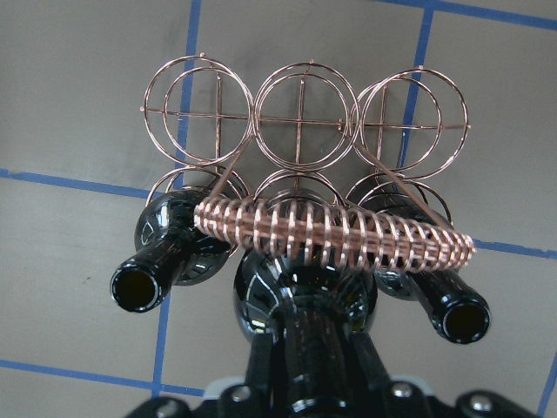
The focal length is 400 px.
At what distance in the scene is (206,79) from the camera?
1.402ft

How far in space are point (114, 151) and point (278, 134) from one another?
0.598 ft

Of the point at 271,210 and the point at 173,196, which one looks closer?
the point at 271,210

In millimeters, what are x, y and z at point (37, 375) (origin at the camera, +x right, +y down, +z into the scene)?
(-306, 211, 498)

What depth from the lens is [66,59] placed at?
425 millimetres

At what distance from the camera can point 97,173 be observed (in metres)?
0.448

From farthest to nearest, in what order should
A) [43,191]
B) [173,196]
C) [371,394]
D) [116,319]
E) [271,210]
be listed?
[116,319] > [43,191] > [173,196] > [271,210] > [371,394]

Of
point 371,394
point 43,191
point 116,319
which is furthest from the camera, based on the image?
point 116,319

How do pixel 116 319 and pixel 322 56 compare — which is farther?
pixel 116 319

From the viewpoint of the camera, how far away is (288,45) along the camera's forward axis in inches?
16.52

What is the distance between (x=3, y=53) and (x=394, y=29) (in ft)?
1.355

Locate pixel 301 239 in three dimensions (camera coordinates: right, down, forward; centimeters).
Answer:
(0.6, 1.1, 12.8)

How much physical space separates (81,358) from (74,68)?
0.341m

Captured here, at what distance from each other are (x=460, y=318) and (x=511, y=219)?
0.303m

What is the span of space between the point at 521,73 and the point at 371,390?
42.9cm

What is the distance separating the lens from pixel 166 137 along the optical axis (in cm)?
43.9

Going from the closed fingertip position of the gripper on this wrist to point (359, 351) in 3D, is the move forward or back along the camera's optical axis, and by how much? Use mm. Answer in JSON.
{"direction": "back", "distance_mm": 20}

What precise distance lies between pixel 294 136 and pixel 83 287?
304 millimetres

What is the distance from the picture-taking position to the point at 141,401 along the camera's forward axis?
0.503 meters

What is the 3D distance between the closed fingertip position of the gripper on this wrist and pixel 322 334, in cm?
2.1

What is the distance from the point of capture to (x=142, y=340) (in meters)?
0.487

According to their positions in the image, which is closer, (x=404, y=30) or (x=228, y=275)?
(x=404, y=30)

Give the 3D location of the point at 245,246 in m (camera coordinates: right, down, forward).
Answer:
(-0.012, 0.013, 0.132)

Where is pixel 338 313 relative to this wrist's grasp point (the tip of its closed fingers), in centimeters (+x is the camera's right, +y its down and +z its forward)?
(1.2, -1.5, 0.7)

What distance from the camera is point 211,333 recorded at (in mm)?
484

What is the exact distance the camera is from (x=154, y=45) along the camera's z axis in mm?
421

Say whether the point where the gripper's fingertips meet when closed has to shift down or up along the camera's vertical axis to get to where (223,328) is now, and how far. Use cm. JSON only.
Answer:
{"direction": "down", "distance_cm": 8.7}
